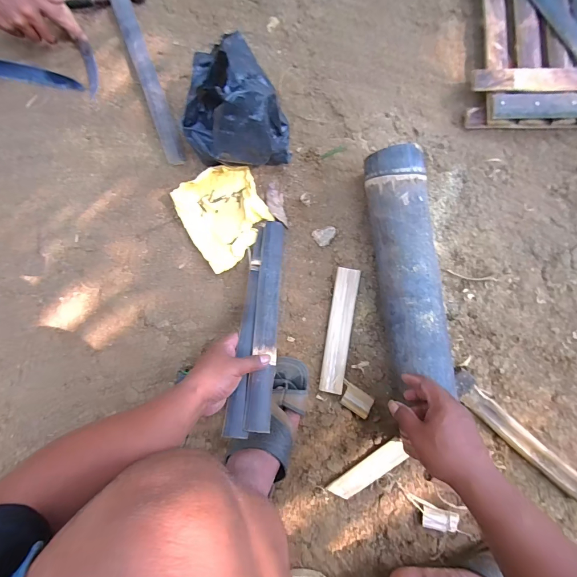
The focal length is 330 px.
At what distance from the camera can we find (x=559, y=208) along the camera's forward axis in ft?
1.853

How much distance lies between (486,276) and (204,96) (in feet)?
1.860

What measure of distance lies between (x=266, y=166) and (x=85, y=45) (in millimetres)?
428

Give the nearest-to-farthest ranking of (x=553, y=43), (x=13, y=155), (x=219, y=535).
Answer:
(x=219, y=535), (x=553, y=43), (x=13, y=155)

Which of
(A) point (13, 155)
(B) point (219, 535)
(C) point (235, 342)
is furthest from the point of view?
(A) point (13, 155)

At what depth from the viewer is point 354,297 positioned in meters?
0.564

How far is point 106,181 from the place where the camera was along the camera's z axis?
2.081 feet

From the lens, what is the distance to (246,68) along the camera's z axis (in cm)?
48.4

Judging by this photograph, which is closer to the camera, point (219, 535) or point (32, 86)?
point (219, 535)

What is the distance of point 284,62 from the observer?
24.17 inches

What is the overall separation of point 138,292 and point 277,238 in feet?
0.912

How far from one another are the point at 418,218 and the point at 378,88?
280 mm

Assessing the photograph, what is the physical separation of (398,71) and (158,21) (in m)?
0.481

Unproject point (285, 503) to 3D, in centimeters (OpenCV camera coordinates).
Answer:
(-0.5, 37.3, 56.7)

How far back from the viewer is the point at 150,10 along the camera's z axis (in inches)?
25.57

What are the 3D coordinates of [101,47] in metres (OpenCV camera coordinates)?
(-0.365, -0.470, 0.638)

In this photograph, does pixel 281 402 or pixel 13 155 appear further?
pixel 13 155

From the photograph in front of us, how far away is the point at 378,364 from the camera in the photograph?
1.861 feet

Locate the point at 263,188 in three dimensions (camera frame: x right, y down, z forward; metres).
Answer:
(-0.047, -0.187, 0.612)

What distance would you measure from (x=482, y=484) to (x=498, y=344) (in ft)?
0.976

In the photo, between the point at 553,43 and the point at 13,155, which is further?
the point at 13,155

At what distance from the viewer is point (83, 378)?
0.610 m

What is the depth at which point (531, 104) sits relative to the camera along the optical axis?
53.8cm
